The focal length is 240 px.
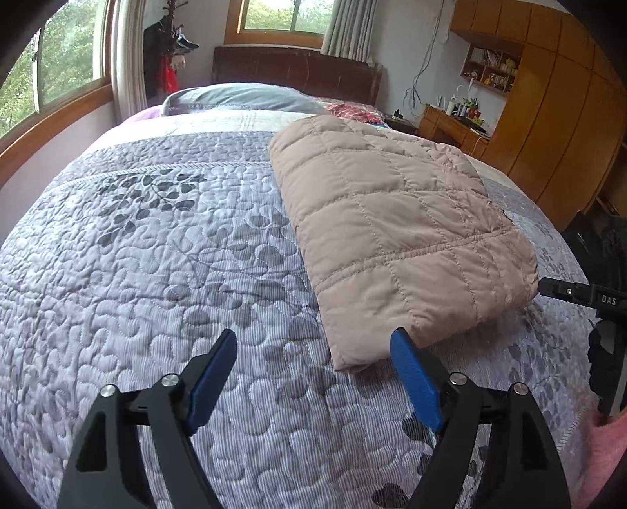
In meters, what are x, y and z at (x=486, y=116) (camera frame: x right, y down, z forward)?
(2.156, -1.872, 1.961)

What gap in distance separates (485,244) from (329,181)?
0.147m

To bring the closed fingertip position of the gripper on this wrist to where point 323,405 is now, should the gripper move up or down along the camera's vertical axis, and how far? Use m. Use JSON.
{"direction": "down", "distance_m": 0.060}

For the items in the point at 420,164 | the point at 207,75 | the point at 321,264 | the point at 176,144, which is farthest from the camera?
the point at 207,75

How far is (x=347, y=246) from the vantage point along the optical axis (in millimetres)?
157

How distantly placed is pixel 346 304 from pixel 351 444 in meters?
0.099

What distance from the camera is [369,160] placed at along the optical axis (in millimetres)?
204

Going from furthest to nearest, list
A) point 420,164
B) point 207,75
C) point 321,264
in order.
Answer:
point 207,75
point 420,164
point 321,264

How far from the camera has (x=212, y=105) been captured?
709mm

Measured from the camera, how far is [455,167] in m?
0.239

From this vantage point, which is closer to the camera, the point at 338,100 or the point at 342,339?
the point at 342,339

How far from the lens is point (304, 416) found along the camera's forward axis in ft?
0.450

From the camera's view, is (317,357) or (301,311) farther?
(301,311)

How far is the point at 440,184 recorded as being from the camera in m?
0.200

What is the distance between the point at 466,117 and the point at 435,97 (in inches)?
18.33

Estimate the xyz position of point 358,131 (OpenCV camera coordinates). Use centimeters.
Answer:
(5.6, -16.7, 26.1)

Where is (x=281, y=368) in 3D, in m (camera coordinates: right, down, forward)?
(-0.022, 0.072, 0.156)

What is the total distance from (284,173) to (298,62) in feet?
8.330

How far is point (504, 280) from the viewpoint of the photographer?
0.515 ft

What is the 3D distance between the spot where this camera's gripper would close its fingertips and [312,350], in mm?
48

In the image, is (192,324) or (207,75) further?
(207,75)

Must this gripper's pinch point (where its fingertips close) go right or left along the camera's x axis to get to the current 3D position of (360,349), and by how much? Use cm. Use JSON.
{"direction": "right", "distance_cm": 2.8}

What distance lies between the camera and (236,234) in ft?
0.762

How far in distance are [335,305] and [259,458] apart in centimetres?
11.5

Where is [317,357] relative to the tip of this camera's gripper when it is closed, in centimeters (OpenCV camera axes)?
(0.3, 3.2, 3.6)

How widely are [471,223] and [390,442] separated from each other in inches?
7.52

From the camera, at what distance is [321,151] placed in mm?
218
